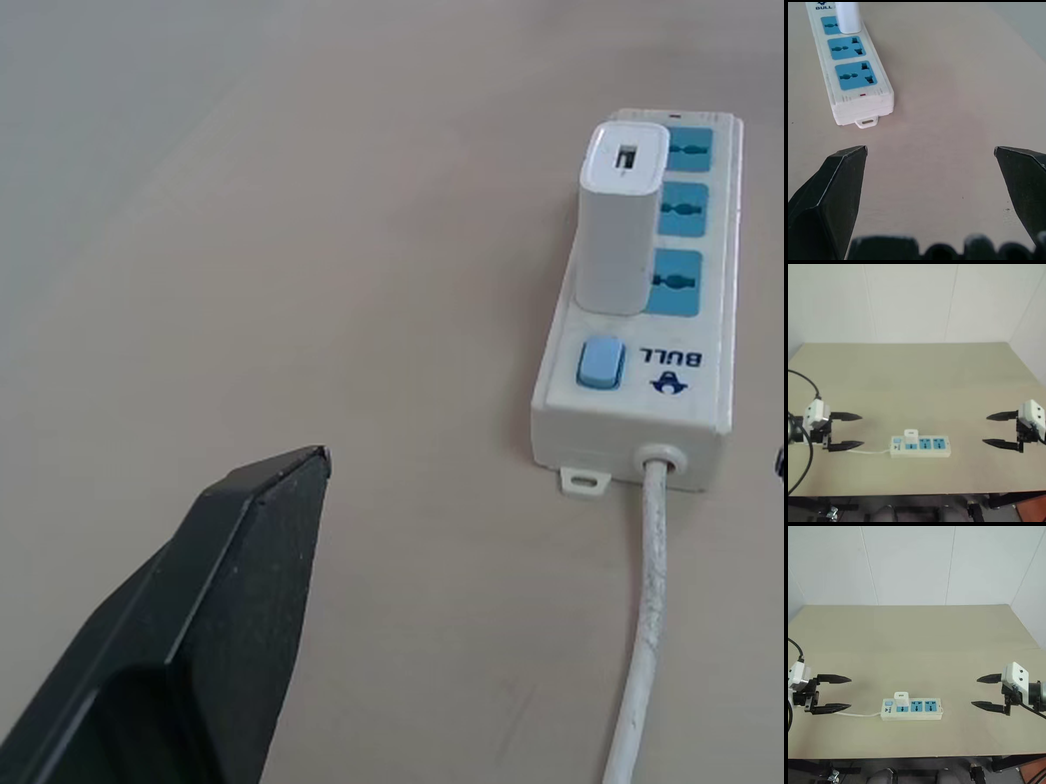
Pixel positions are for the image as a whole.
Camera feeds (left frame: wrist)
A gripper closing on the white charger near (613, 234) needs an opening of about 2 centimetres.
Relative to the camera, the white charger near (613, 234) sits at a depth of 20 centimetres.
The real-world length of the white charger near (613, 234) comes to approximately 6 centimetres.
